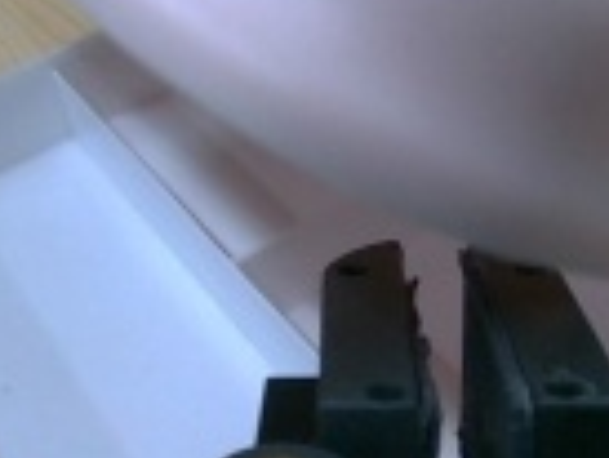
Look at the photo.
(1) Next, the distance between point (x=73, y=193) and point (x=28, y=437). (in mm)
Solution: 80 millimetres
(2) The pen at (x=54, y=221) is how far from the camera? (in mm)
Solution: The camera can't see the pen from here.
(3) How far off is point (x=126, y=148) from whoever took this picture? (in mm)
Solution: 256 millimetres or so.
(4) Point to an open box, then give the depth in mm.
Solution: (x=60, y=273), 253 millimetres
